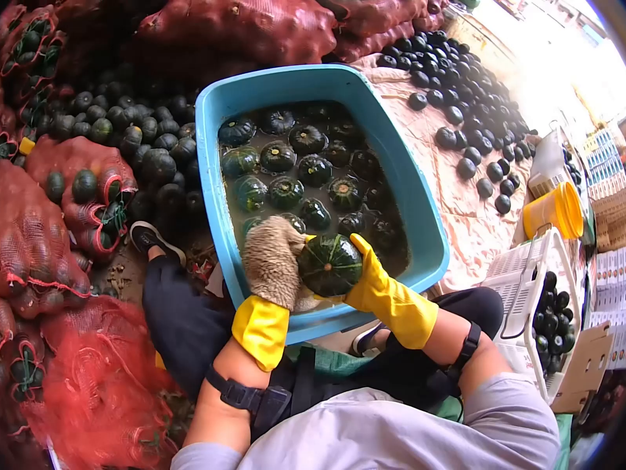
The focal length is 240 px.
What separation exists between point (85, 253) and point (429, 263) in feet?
3.098

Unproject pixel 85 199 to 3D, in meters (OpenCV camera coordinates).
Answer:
(-0.618, -0.095, 0.431)

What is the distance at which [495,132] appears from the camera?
0.947 m

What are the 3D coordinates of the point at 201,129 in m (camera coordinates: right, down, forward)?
(-0.230, -0.221, 0.430)

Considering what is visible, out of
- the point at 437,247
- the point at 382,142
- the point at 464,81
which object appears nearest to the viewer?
the point at 437,247

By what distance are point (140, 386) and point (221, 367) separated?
1.490 ft

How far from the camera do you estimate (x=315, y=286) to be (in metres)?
0.349

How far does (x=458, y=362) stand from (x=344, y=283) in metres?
0.236

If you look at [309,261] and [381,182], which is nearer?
[309,261]

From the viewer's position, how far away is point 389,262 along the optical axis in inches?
22.23

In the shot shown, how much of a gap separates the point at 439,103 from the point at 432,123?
0.481 ft

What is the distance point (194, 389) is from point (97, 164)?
0.700 m

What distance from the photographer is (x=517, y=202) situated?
0.931 meters

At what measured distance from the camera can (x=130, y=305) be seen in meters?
0.573

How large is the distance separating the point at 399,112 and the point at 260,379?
41.76 inches

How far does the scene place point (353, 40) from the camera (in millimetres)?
818

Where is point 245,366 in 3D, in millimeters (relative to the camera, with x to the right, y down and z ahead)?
(-87, 177, 279)

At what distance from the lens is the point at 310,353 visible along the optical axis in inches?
18.62

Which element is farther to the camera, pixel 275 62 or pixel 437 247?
pixel 275 62

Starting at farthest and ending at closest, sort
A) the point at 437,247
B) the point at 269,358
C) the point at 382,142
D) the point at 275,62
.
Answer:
1. the point at 275,62
2. the point at 382,142
3. the point at 437,247
4. the point at 269,358

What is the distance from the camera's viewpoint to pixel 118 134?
55.2cm

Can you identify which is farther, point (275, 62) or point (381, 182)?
point (275, 62)

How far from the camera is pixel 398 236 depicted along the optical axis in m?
0.568
